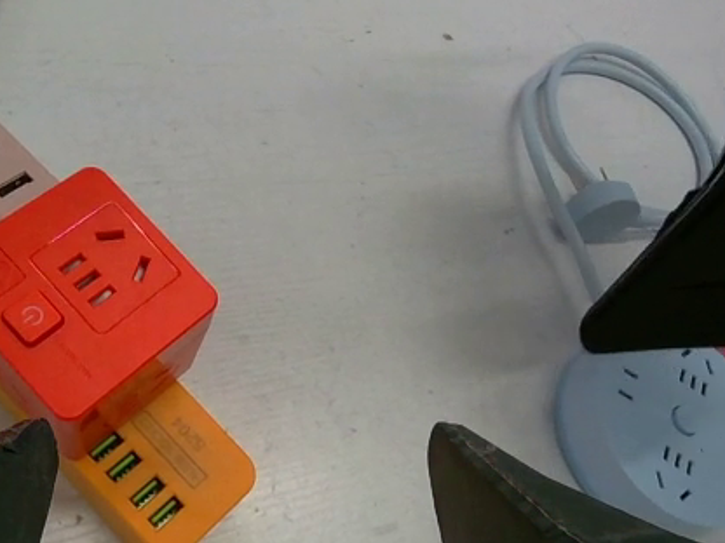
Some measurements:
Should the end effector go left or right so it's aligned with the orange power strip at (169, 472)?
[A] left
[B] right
[A]

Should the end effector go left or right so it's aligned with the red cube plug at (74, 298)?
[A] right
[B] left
[B]

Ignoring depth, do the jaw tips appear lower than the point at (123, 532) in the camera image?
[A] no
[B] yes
[A]

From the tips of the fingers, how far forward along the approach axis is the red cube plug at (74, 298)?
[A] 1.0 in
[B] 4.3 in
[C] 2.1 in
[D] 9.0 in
[C]

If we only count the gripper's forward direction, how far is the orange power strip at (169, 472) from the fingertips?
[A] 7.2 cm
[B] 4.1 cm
[B]

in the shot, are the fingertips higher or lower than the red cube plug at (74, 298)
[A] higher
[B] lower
[B]

